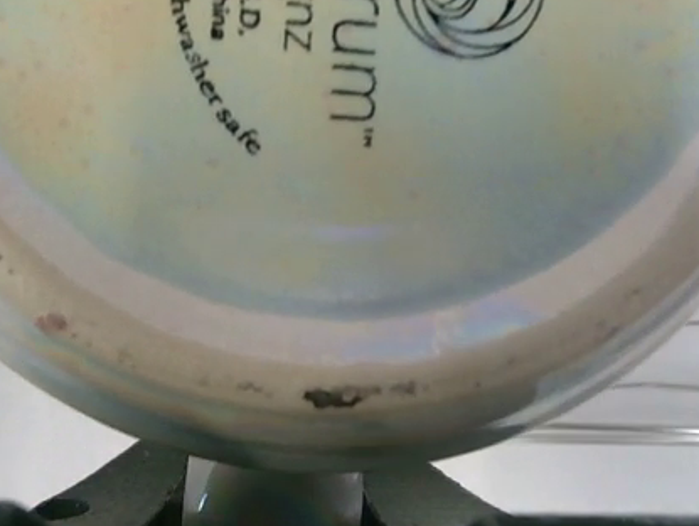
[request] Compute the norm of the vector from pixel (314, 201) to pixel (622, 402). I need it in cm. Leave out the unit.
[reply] 36.8
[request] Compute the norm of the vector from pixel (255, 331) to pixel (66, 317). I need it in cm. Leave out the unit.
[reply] 1.8
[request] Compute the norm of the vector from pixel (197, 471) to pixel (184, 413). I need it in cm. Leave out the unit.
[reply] 2.7
